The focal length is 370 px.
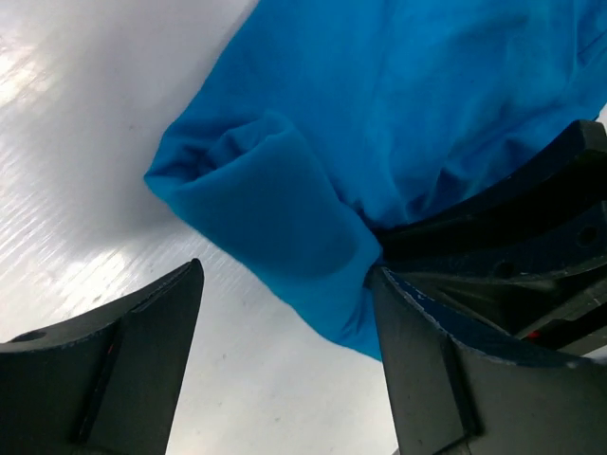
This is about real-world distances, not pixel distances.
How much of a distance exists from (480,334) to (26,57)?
0.528 feet

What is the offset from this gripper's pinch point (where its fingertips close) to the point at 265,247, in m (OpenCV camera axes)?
(-0.010, -0.010, 0.013)

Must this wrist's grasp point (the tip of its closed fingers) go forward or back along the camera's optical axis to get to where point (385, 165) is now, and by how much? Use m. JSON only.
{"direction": "forward", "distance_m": 0.043}

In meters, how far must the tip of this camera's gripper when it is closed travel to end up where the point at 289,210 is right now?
0.028

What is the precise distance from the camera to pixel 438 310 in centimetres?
9.8

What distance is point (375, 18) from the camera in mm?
167

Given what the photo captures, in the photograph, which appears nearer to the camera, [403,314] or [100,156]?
[403,314]

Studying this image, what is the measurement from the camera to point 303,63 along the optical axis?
6.27 inches

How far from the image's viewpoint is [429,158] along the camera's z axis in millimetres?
202

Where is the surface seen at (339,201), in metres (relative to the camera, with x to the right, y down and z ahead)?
(0.018, -0.014, 0.180)

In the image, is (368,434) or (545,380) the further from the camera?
(368,434)

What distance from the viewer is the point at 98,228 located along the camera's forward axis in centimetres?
15.5

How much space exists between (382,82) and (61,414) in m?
0.175

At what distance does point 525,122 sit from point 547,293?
0.418 feet

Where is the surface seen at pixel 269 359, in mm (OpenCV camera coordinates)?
(-20, 81, 230)

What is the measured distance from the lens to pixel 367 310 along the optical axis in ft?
0.674

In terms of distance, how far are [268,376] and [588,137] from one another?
0.677ft

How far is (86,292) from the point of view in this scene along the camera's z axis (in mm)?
162

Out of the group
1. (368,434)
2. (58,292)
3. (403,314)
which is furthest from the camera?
(368,434)

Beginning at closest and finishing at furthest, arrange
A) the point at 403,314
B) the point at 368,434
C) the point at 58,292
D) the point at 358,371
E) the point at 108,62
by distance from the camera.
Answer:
the point at 403,314 < the point at 108,62 < the point at 58,292 < the point at 358,371 < the point at 368,434

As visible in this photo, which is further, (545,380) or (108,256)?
(108,256)

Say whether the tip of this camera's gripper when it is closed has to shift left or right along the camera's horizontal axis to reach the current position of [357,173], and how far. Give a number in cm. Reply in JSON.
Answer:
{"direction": "right", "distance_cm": 3.4}

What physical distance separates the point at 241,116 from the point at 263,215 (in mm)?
43

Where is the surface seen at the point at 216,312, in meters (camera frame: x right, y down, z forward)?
(-0.046, 0.044, 0.198)

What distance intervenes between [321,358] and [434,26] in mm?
208

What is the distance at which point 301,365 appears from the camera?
0.245 m

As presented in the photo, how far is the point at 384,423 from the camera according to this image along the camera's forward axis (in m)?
0.325
